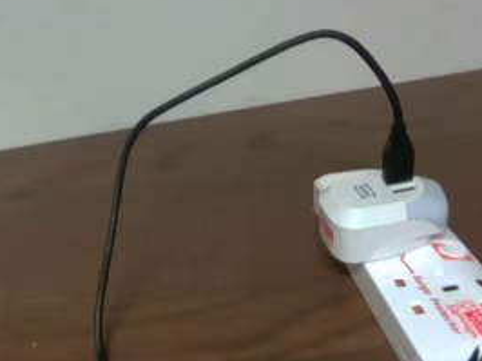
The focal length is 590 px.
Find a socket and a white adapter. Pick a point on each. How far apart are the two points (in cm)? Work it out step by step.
Socket: at (441, 302), depth ~ 30.3 cm
White adapter: at (379, 218), depth ~ 32.9 cm
Gap in the image plane ~ 4.8 cm
Depth gap = 32.9 - 30.3 = 2.6 cm
Total distance = sqrt(gap in the image plane**2 + depth gap**2) = sqrt(4.8**2 + 2.6**2) = 5.5 cm
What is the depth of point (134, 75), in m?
0.593
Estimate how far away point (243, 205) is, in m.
0.452
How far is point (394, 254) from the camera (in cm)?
33.7
